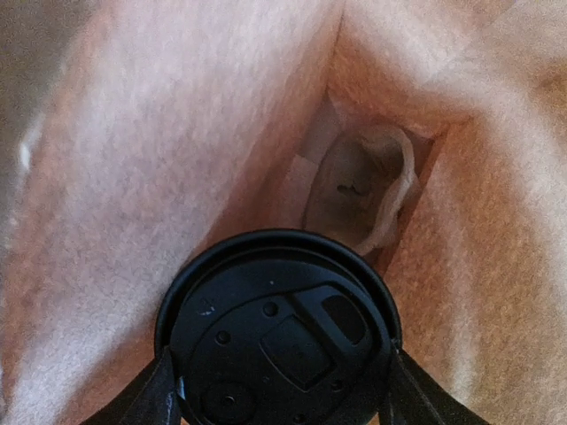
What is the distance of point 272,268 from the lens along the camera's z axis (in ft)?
0.289

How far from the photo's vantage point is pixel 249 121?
110 mm

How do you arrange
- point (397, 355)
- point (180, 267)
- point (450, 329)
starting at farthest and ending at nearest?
point (450, 329), point (180, 267), point (397, 355)

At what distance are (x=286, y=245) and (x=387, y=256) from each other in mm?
136

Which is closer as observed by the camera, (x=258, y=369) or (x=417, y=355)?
(x=258, y=369)

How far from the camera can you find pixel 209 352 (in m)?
0.083

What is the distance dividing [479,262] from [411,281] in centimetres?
5.1

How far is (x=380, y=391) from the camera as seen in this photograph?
0.080 m

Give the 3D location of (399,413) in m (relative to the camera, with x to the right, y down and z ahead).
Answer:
(0.034, 0.055, 0.066)

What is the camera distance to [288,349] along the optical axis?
0.084 metres

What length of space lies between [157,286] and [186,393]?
0.037m

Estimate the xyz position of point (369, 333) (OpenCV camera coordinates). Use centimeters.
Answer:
(2.8, 3.7, 8.3)

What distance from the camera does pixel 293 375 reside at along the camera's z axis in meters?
0.081

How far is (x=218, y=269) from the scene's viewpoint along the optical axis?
0.091m

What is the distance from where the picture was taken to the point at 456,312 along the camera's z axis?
0.131m

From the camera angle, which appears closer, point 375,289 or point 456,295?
point 375,289

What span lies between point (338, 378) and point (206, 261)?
0.054 m
